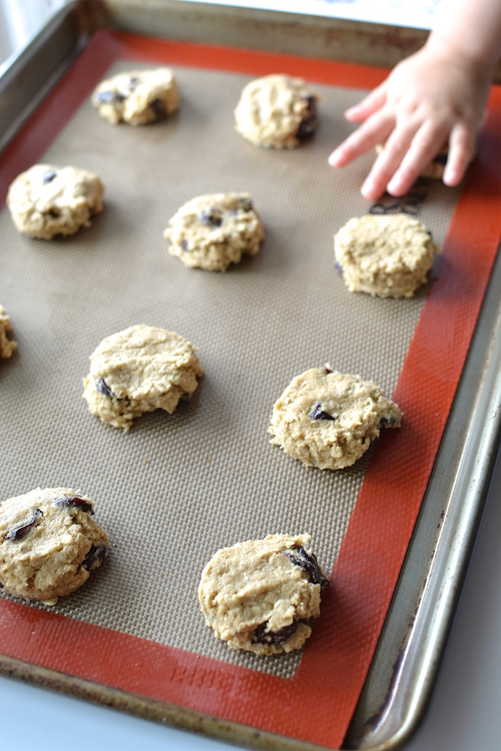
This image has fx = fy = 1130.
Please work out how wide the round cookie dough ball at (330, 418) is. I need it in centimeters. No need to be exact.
Somewhere near 6 centimeters.
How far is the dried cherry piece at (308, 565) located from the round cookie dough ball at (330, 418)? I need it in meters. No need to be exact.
Approximately 0.07 meters.
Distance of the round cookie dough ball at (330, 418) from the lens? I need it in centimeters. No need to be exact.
Maybe 53 centimeters.
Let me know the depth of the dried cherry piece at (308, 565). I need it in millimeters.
Somewhere near 492 millimeters.
